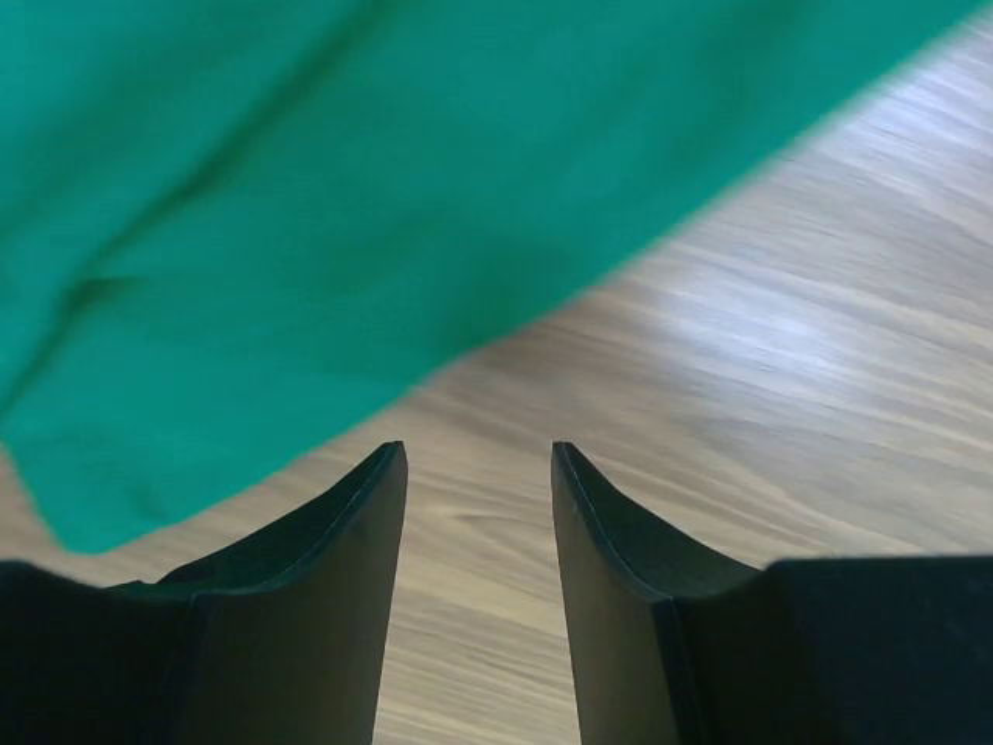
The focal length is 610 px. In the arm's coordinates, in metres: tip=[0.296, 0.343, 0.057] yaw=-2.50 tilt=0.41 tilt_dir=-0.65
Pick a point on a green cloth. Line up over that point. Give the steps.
Green cloth: pixel (273, 205)
Spot straight below the gripper: (495, 381)
Error right in the picture ≈ -0.057 m
Error up in the picture ≈ 0.054 m
Picture right, in the arm's axes = (cos(yaw), sin(yaw)) = (cos(-2.50), sin(-2.50)) = (-0.801, -0.598)
Picture up, in the arm's axes = (-sin(yaw), cos(yaw)) = (0.598, -0.801)
Move = error right · picture right + error up · picture up = -0.057 · (-0.801, -0.598) + 0.054 · (0.598, -0.801) = (0.078, -0.009) m
Goal = tip + move = (0.296, 0.343) + (0.078, -0.009) = (0.374, 0.334) m
Distance to move = √(0.078² + (-0.009)²) = 0.079 m
Lined up to begin with (within 0.02 m)? 0.079 ≥ 0.02, so no
